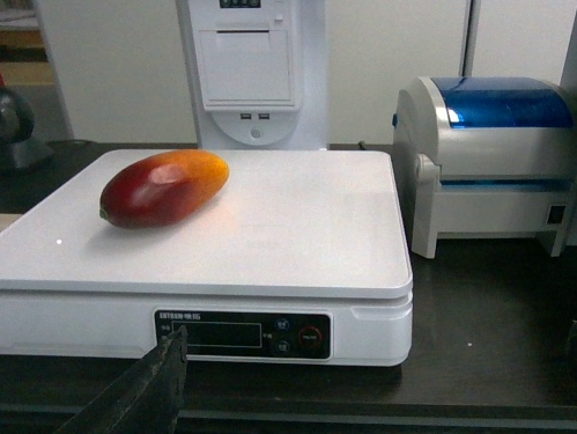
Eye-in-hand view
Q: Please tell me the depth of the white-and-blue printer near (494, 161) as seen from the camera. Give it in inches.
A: Roughly 17.9 inches.
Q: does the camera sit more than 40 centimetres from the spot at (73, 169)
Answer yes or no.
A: Yes.
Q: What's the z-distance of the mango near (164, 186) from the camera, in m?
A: Roughly 0.391 metres.
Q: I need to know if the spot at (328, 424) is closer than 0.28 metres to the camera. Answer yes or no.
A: No.
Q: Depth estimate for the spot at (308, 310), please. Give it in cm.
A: Roughly 33.7 centimetres.
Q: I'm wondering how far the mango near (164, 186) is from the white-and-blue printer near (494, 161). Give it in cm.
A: Roughly 31.3 centimetres.
